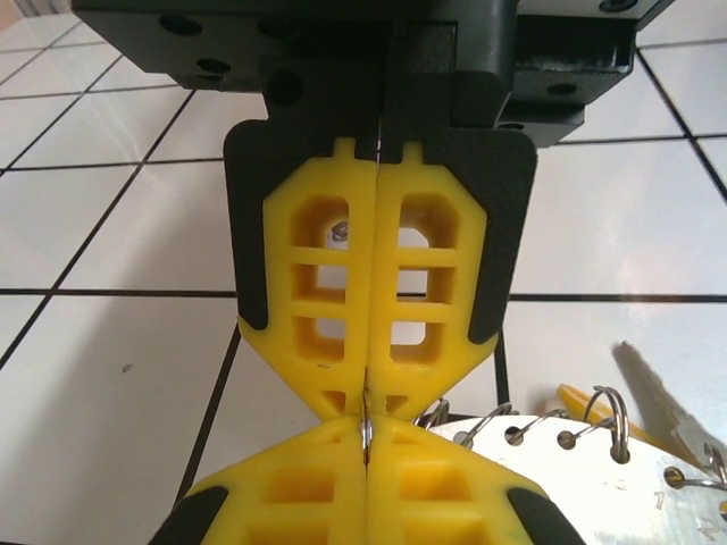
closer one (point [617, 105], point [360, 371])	point [360, 371]
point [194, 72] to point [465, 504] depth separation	30 mm
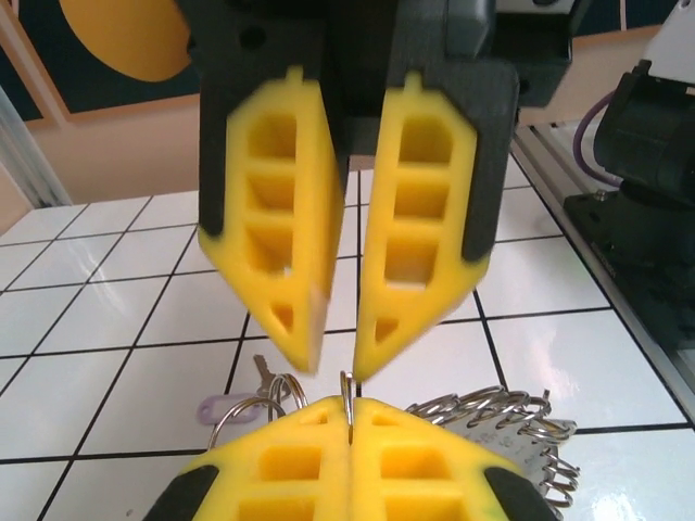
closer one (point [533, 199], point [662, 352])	point [662, 352]
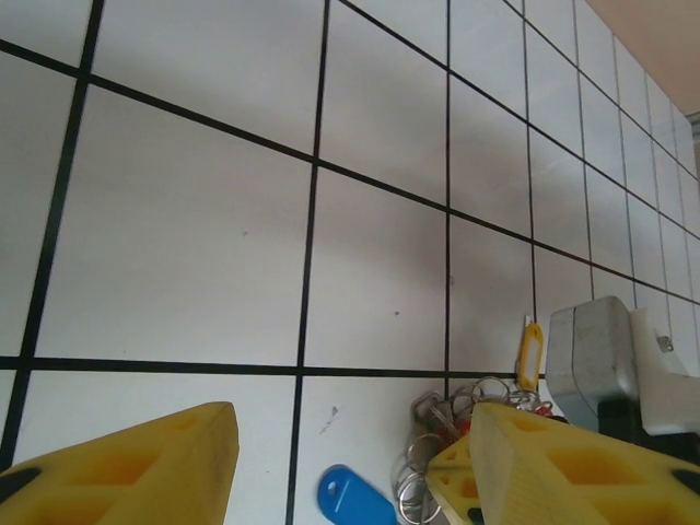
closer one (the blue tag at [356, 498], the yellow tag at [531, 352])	the blue tag
